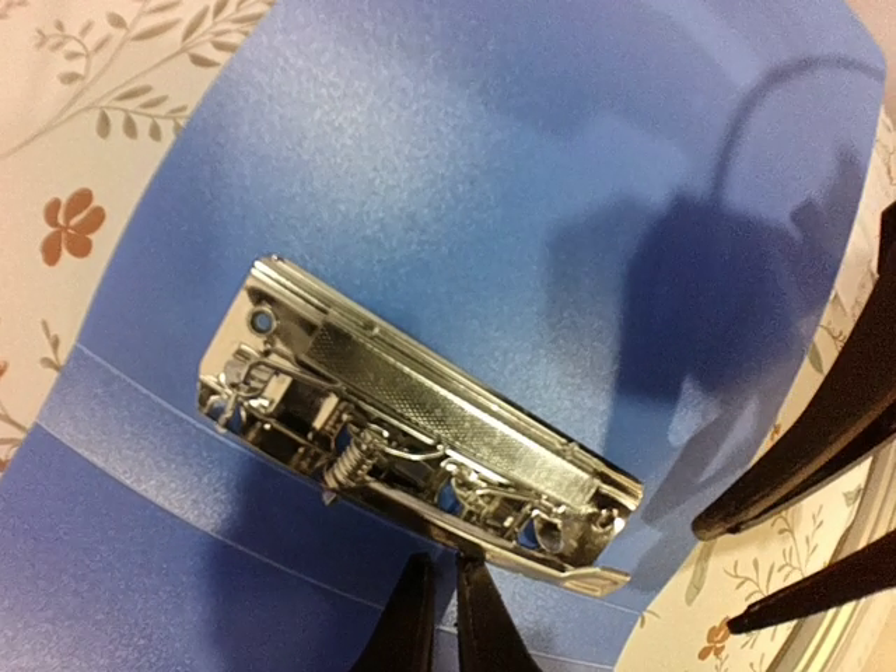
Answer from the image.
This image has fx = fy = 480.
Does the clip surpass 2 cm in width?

yes

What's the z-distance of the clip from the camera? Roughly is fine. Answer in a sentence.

As far as I can tell, the clip is 9 cm from the camera.

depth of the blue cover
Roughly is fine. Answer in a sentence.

The camera sees the blue cover at a depth of 10 cm.

